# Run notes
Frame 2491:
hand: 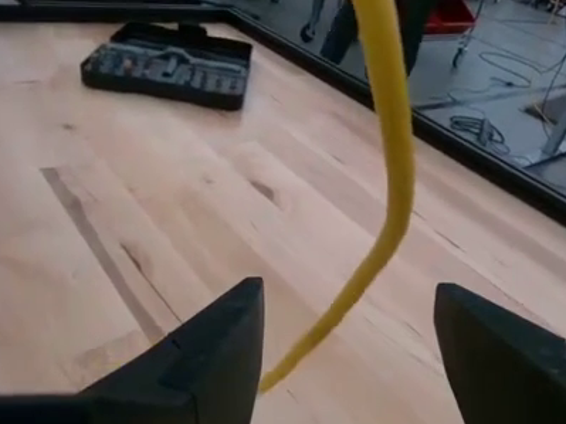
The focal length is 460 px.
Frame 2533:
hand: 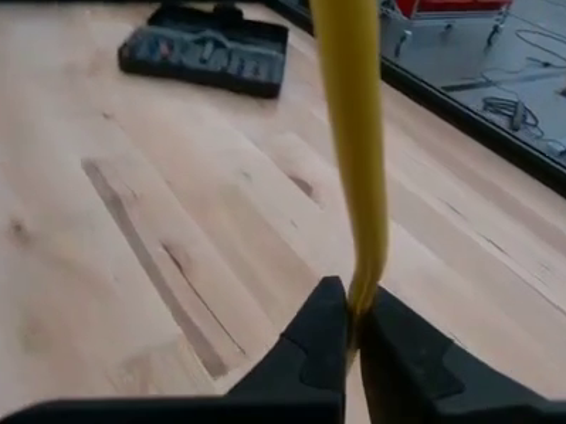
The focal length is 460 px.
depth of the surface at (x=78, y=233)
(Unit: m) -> I'd say 0.278 m.
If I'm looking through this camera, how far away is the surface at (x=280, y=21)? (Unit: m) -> About 0.649 m.
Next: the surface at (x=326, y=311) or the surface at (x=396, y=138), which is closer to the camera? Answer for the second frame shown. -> The surface at (x=326, y=311) is closer to the camera.
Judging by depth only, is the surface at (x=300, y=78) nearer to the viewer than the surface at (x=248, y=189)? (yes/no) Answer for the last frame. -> No
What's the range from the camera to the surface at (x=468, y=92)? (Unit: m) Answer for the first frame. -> Approximately 3.123 m.
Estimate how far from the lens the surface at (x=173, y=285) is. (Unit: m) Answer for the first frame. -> About 0.267 m.
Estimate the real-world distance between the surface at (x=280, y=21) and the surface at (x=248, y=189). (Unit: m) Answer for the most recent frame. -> Just about 0.398 m.
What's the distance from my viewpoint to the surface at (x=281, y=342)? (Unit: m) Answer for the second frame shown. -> 0.073 m or so.
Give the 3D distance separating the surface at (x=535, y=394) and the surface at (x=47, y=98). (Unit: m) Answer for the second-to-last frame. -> It's about 0.455 m.
